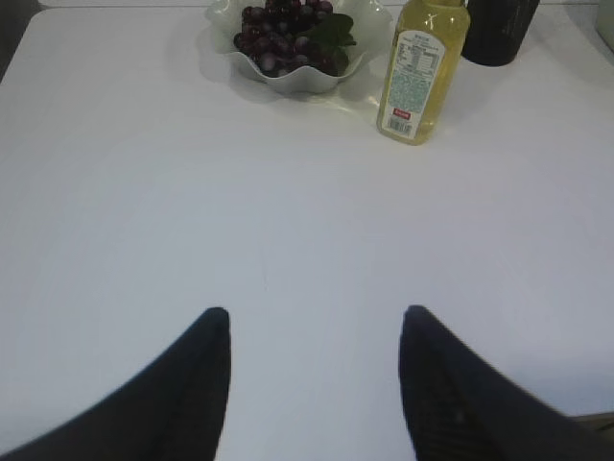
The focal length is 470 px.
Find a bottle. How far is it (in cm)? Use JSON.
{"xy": [432, 26], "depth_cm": 37.6}
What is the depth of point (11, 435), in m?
0.304
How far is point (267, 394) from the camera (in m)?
0.326
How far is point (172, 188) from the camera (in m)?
0.435
